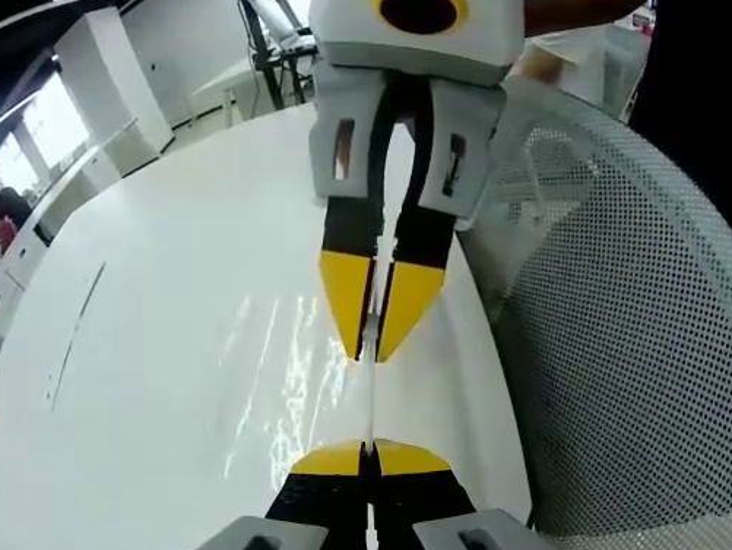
From the camera, how far is the spot at x=548, y=259? Give it in cm. Digits only.
20.5
camera to the spot at x=351, y=196 distance pls
Give it in cm. Digits only.
12.7
The spot at x=577, y=446 and the spot at x=389, y=157: which one is nearer to the camera?
spot at x=577, y=446
From where this photo was taken, how far away is the spot at x=482, y=129? Give it in cm. Digits only.
11.2
Give the depth of the spot at x=120, y=211 relative to the camera. Give it in cm. Digits only.
57.5
Estimate the distance between the camera and the spot at x=190, y=119. Give it in cm. Digits only.
370.6
